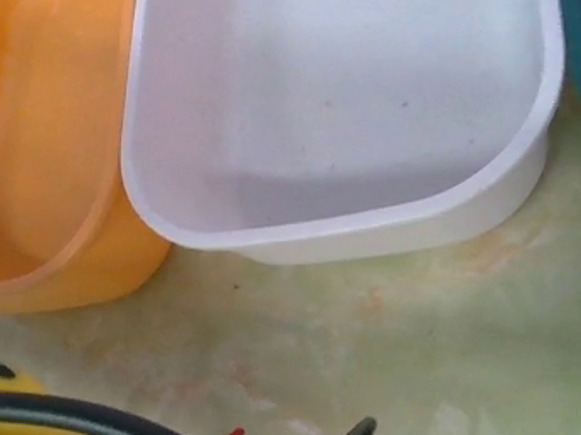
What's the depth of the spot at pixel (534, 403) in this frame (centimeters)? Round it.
22 cm.

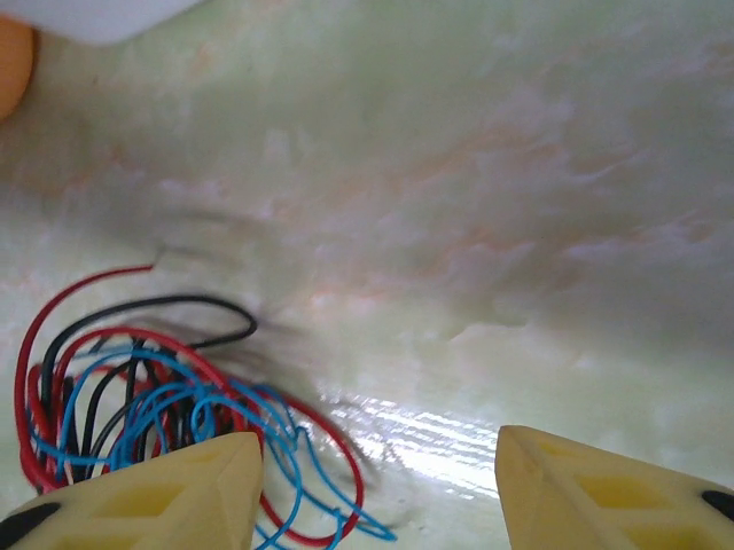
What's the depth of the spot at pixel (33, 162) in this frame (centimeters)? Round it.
24 cm.

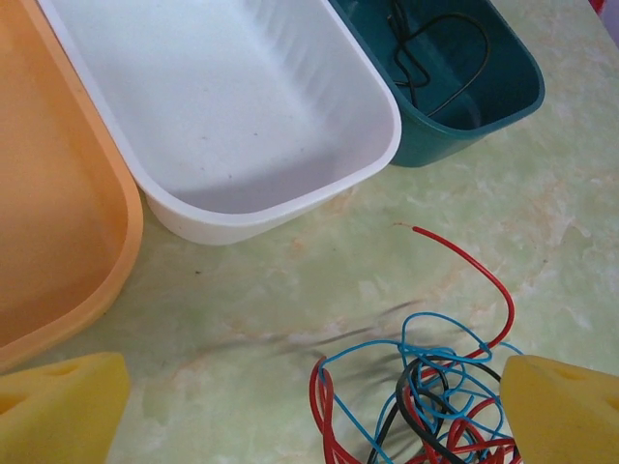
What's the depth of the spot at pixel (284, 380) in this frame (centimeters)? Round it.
22 cm.

